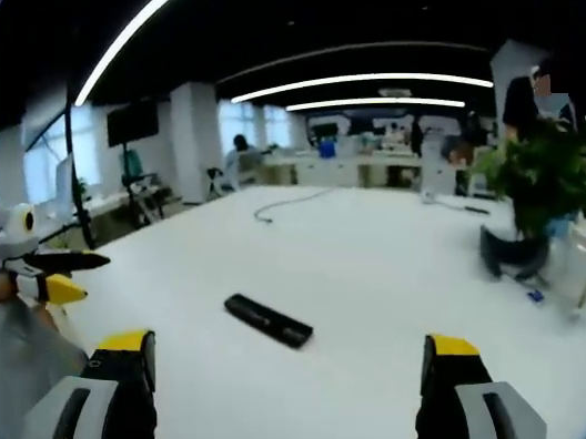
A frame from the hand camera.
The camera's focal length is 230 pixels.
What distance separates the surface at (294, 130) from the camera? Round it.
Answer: roughly 564 cm
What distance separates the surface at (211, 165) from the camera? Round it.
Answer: roughly 382 cm
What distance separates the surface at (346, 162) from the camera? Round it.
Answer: roughly 259 cm
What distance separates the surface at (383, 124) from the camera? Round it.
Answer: roughly 486 cm
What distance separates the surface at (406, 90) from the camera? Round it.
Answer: roughly 425 cm
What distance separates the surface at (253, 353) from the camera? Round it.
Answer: roughly 26 cm
